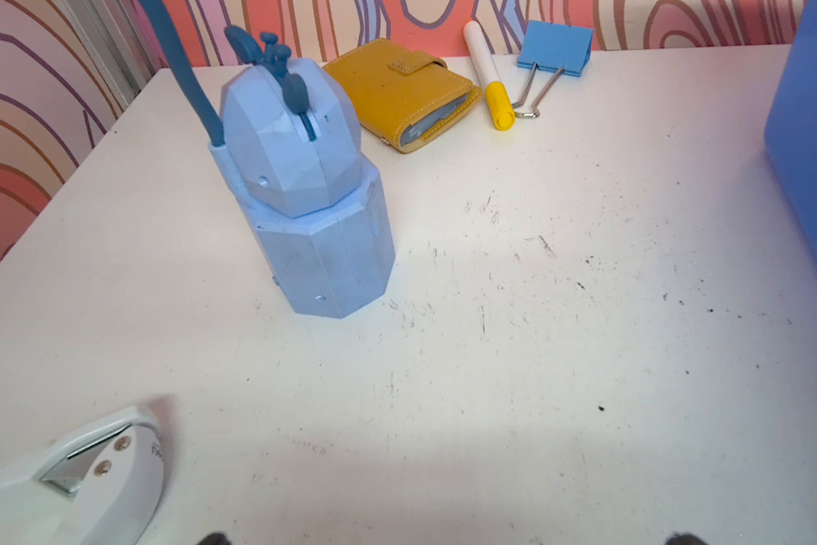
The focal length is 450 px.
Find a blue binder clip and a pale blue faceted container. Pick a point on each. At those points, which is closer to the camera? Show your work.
Blue binder clip: at (555, 46), depth ≈ 34.2 cm
Pale blue faceted container: at (301, 190), depth ≈ 16.5 cm
Depths: 16.5 < 34.2
Closer: pale blue faceted container
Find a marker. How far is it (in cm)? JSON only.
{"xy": [485, 76], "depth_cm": 32.8}
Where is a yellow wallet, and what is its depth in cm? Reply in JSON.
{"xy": [401, 96], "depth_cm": 29.9}
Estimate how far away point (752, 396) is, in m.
0.183
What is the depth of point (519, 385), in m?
0.192
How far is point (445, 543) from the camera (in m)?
0.158
